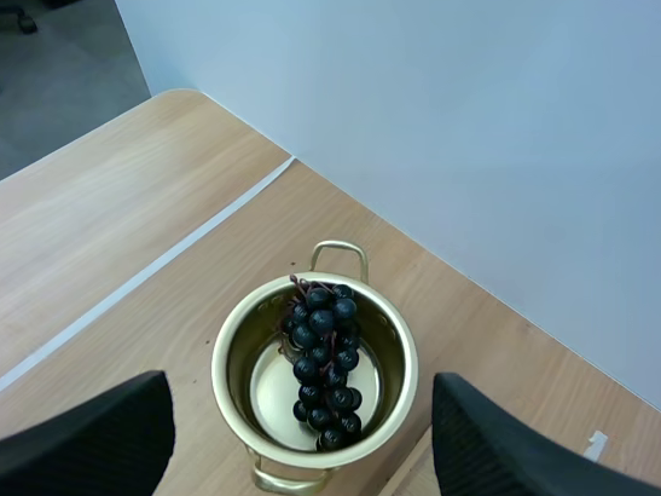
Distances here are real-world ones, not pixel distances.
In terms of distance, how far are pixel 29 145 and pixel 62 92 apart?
281 mm

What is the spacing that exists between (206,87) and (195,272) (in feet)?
0.94

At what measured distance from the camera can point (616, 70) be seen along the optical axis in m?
0.28

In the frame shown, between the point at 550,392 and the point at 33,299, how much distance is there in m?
0.52

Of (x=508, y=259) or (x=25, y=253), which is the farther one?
(x=25, y=253)

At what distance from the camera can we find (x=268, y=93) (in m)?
0.56

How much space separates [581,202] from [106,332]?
0.44m

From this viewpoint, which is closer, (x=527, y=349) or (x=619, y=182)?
(x=619, y=182)

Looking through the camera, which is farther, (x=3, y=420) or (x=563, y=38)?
(x=3, y=420)

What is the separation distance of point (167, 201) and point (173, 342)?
0.598 feet

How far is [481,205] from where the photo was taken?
43.0 centimetres

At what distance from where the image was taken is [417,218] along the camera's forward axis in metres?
0.51

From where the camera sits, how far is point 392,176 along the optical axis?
495 mm

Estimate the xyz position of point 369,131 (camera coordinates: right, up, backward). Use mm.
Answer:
(39, 117, -475)

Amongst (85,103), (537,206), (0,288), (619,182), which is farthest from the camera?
(85,103)

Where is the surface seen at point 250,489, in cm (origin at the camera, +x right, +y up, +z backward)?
(-6.7, -20.2, -38.6)

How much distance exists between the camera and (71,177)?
1.889 feet

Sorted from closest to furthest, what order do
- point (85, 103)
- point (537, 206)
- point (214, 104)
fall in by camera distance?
point (537, 206), point (214, 104), point (85, 103)

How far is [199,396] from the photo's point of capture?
43.0 centimetres

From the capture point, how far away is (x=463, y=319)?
1.589 ft

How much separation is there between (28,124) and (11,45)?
1.626 ft

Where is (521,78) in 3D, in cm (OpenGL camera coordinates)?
(13.4, 11.9, -32.5)

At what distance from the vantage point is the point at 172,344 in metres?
0.46
